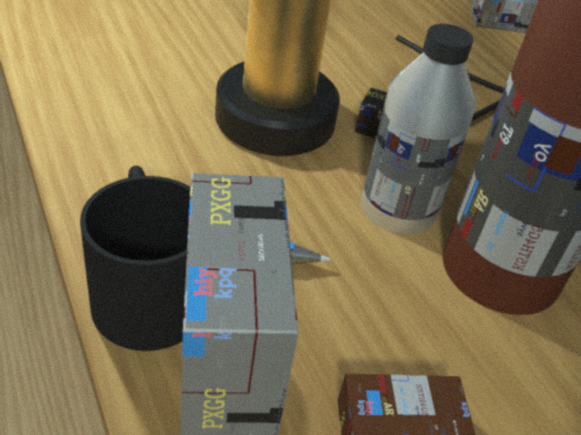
Work out whether the bottle at 420,134 or the box at 237,306 is the more distant one. Answer: the bottle
Guess how far the mug at 142,232 is from the lens. Answer: around 460 mm
the point at 231,242 further than 170 mm from cam Answer: yes
the point at 233,49 further from lens than the point at 529,170 Answer: yes
